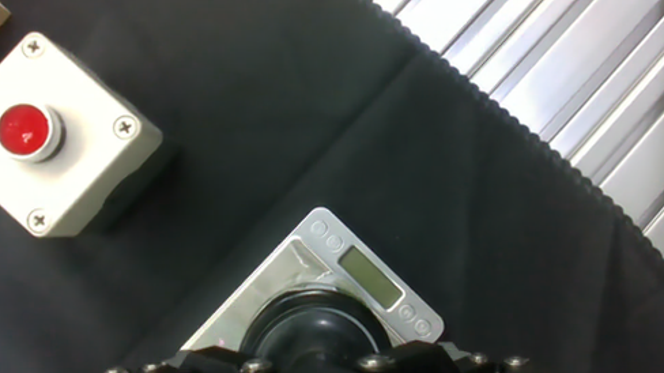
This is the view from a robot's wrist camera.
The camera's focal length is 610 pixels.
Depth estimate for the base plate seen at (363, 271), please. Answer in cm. 37.1 cm
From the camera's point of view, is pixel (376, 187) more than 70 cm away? nope
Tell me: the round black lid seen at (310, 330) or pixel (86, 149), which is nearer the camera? the round black lid seen at (310, 330)
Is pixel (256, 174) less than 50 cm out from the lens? yep
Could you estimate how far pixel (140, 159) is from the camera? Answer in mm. 329 mm
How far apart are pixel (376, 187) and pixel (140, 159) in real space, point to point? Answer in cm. 14.2 cm
